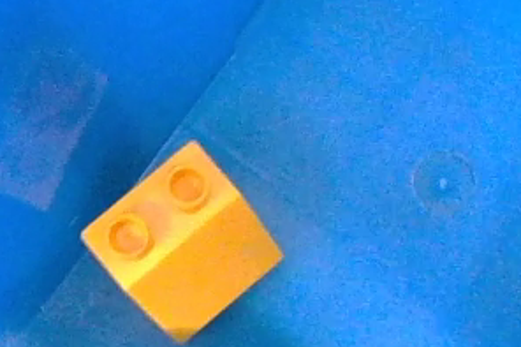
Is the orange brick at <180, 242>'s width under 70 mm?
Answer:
Yep
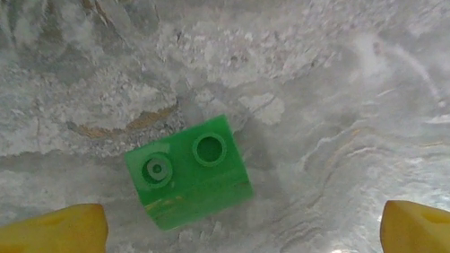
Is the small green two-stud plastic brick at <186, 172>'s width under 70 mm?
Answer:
Yep
